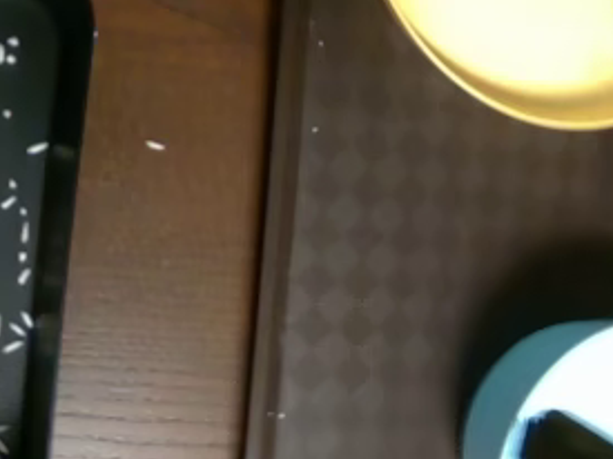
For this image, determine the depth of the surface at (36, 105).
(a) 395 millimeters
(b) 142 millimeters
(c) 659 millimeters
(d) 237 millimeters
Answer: d
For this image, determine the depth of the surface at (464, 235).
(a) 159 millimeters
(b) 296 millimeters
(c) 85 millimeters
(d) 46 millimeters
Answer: b
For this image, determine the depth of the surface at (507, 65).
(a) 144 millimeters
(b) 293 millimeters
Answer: b
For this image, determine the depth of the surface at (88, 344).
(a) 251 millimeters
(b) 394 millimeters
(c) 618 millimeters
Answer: a
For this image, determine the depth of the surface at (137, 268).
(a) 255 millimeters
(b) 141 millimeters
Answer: a
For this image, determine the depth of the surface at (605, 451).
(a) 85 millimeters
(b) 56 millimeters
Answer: a
